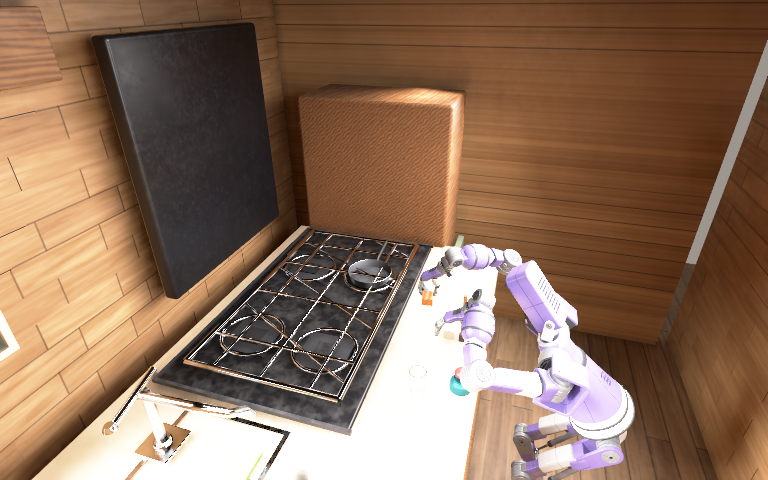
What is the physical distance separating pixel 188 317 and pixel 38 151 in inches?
49.74

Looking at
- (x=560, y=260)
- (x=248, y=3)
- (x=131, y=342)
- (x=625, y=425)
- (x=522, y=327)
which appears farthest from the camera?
(x=522, y=327)

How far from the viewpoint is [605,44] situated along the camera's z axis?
259.9 centimetres

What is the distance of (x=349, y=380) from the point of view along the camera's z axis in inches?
70.14

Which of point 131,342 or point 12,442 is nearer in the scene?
point 12,442

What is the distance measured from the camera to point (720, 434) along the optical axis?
247.3 cm

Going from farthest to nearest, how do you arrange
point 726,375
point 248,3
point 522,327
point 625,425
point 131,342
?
point 522,327 → point 248,3 → point 726,375 → point 131,342 → point 625,425

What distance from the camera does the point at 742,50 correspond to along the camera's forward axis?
2.423 metres

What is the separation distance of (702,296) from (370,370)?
7.870 ft

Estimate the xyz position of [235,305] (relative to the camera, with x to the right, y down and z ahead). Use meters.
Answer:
(-0.761, 0.336, 2.292)

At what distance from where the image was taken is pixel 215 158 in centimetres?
237.6

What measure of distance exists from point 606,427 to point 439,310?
2.905 ft

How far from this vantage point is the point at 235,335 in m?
2.030

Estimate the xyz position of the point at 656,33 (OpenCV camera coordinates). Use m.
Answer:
(1.525, -1.156, 2.503)

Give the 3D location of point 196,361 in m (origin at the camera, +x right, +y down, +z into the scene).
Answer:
(-0.788, 0.510, 1.879)

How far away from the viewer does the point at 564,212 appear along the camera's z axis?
3.122 metres

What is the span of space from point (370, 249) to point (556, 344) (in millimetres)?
1367

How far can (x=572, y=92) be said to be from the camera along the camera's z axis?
9.069 ft

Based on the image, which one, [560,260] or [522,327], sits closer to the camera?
[560,260]

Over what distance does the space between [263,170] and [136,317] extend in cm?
112.0

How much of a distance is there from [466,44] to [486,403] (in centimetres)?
229.9

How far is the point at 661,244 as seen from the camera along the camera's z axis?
9.916 feet
